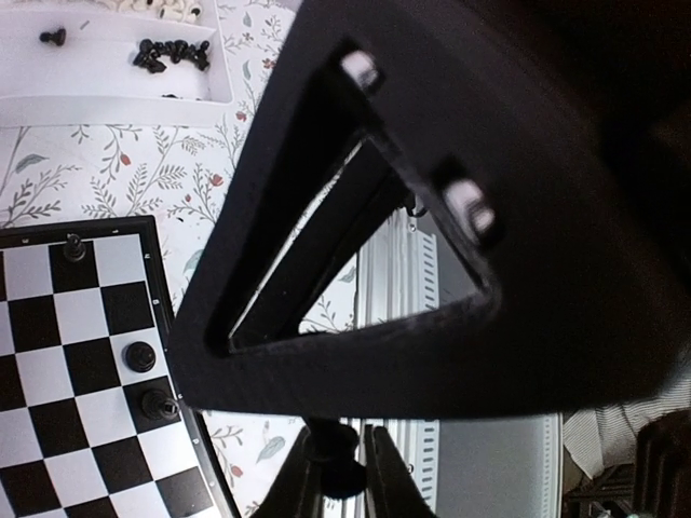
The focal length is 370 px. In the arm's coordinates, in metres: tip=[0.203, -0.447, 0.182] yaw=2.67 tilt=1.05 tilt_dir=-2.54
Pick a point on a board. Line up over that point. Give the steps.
Board: pixel (84, 453)
Going straight down, the gripper lands at: (185, 413)
Error right in the picture: about -0.065 m
Error up in the picture: about -0.034 m
Picture right, in the arm's axes = (cos(yaw), sin(yaw)) = (cos(2.67), sin(2.67)) = (-0.891, 0.454)
Picture up, in the arm's axes = (-sin(yaw), cos(yaw)) = (-0.454, -0.891)
Move = error right * picture right + error up * picture up = -0.065 * (-0.891, 0.454) + (-0.034) * (-0.454, -0.891) = (0.073, 0.001) m
Goal = tip + move = (0.203, -0.447) + (0.073, 0.001) = (0.276, -0.446) m
Length of the move = sqrt(0.073^2 + 0.001^2) = 0.073 m
Lined up before the move (within 0.02 m)? 0.073 >= 0.02, so no
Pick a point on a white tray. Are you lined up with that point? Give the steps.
White tray: pixel (82, 81)
Going straight down, the gripper lands at: (185, 413)
Error right in the picture: about -0.139 m
Error up in the picture: about 0.233 m
Picture right, in the arm's axes = (cos(yaw), sin(yaw)) = (cos(2.67), sin(2.67)) = (-0.891, 0.454)
Picture up, in the arm's axes = (-sin(yaw), cos(yaw)) = (-0.454, -0.891)
Move = error right * picture right + error up * picture up = -0.139 * (-0.891, 0.454) + 0.233 * (-0.454, -0.891) = (0.018, -0.271) m
Goal = tip + move = (0.203, -0.447) + (0.018, -0.271) = (0.221, -0.718) m
Length of the move = sqrt(0.018^2 + (-0.271)^2) = 0.272 m
Lined up (within 0.02 m)? 0.272 >= 0.02, so no
